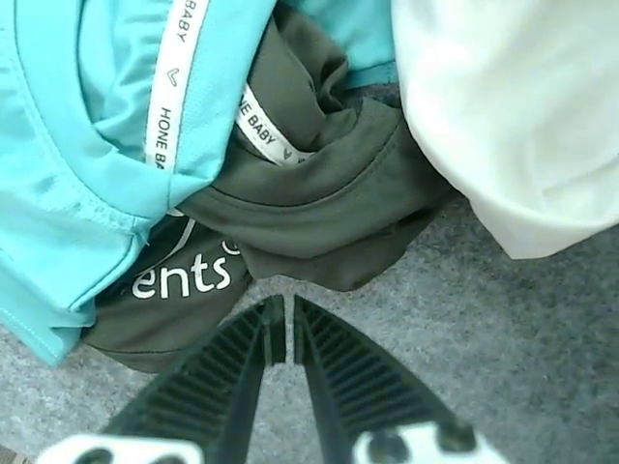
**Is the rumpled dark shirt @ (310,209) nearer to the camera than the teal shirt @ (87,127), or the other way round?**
The teal shirt is closer.

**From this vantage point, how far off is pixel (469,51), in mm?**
Roughly 145 millimeters.

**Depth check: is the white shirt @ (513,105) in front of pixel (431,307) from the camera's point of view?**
yep

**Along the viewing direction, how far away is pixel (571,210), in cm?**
Approximately 14.5 centimeters.

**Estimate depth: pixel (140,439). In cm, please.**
Close to 7.7 centimeters.

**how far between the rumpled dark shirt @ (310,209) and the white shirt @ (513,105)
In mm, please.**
79 millimeters

